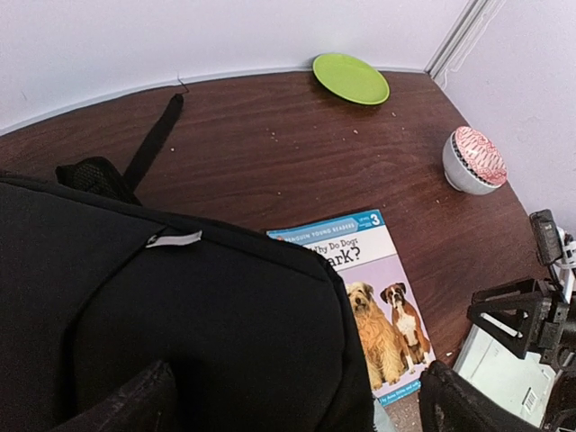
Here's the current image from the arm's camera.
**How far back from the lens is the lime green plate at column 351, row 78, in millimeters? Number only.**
523

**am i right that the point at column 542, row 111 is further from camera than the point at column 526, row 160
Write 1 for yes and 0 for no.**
0

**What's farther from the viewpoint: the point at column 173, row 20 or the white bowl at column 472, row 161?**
white bowl at column 472, row 161

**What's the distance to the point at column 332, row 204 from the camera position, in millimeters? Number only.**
391

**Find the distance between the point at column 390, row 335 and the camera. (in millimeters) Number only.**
320

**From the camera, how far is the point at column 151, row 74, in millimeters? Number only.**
414

